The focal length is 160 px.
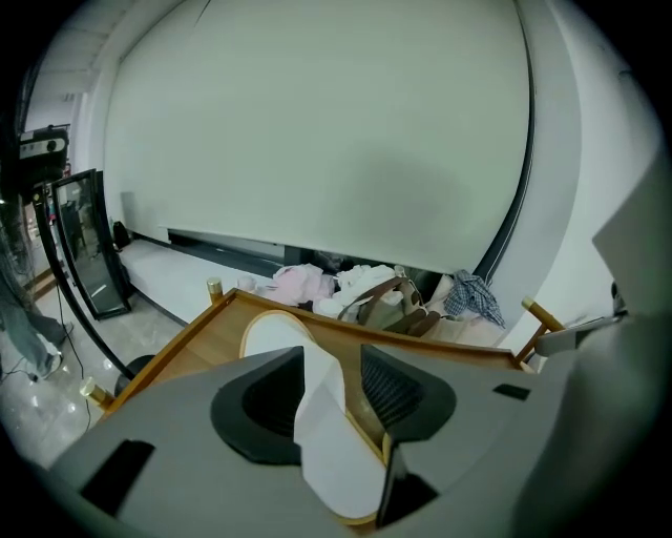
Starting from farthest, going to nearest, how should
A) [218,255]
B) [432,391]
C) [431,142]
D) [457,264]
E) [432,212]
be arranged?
[218,255] → [457,264] → [432,212] → [431,142] → [432,391]

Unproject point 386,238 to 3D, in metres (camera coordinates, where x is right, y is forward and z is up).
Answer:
(0.207, 0.583, 0.127)

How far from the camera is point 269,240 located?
2.032ft

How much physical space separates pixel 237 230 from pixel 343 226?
0.448 metres

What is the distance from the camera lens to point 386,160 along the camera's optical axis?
44.4 cm

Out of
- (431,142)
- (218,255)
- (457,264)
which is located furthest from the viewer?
(218,255)

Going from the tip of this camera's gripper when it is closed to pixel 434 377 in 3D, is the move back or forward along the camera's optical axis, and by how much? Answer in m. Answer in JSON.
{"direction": "back", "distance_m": 0.061}

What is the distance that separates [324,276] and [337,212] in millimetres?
294

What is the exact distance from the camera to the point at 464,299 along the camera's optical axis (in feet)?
1.651

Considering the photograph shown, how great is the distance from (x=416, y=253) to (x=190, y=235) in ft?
4.540

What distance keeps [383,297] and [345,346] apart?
0.990 feet

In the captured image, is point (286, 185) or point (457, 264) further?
point (457, 264)

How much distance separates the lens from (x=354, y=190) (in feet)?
1.659

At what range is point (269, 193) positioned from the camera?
1.732ft

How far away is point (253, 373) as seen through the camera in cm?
5.9

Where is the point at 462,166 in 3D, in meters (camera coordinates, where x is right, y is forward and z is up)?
(0.462, 0.409, 0.373)

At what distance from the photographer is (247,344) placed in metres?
0.175

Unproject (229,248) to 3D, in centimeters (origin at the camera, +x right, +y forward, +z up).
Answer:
(-65.3, 88.9, 14.2)

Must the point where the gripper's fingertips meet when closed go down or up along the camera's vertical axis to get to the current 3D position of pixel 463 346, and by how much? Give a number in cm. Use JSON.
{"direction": "down", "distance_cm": 9.5}

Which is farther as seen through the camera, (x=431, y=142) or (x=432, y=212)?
(x=432, y=212)

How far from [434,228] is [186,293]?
45.93 inches

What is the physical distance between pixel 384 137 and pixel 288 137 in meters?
0.321

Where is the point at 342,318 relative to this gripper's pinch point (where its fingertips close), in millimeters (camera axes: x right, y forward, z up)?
(23, 385, -101)

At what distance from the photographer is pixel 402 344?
243 millimetres

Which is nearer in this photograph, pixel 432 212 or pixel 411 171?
pixel 411 171

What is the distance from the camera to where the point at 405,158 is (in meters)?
0.432

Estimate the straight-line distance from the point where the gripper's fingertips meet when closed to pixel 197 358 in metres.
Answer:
0.195
